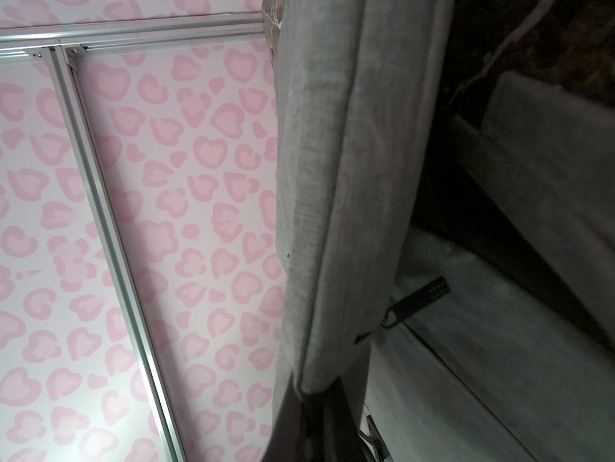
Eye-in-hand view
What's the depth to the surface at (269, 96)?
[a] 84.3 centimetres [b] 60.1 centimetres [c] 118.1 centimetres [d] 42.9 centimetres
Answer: b
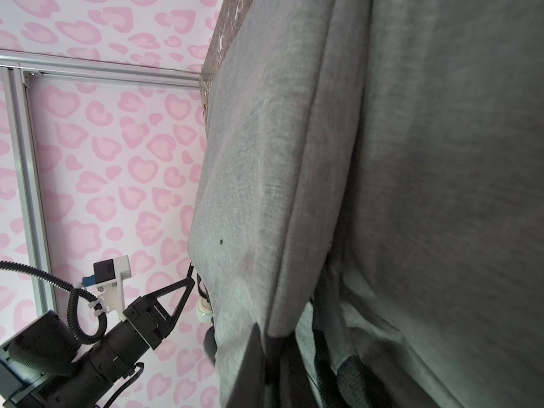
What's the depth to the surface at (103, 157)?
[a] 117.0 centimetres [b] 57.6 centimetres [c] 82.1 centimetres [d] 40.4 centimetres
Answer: b
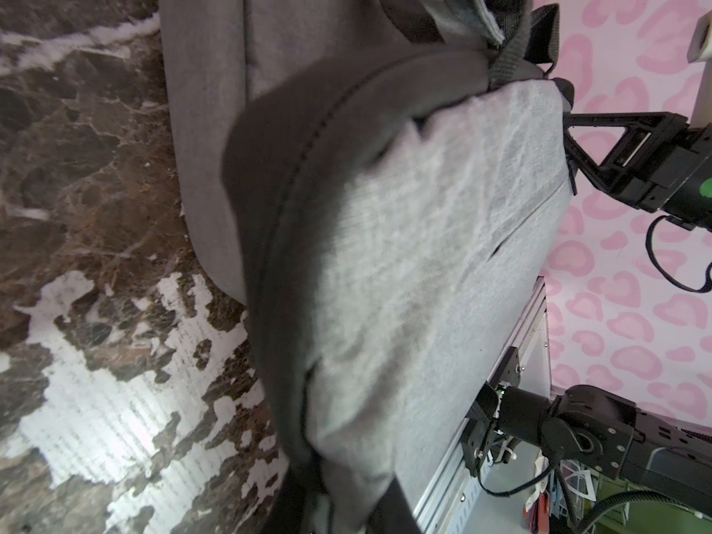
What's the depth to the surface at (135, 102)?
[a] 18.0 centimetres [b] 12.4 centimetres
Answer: b
